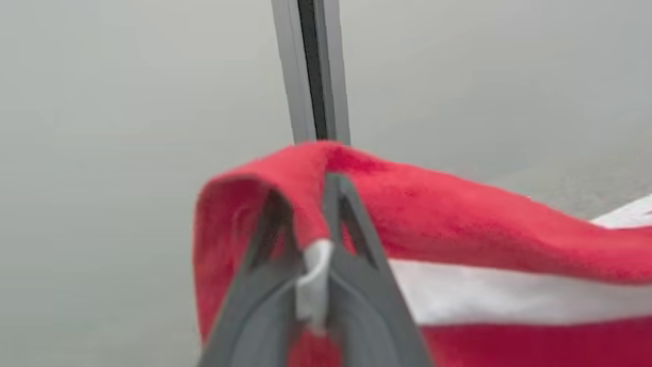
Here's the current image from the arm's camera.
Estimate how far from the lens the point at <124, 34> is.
48.0 centimeters.
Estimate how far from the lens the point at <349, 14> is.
57.7 centimeters.
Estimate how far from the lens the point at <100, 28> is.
46.9 centimeters.
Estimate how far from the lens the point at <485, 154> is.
75.8 centimeters.
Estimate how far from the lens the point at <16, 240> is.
52.1 centimeters.
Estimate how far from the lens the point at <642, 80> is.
82.9 centimeters.
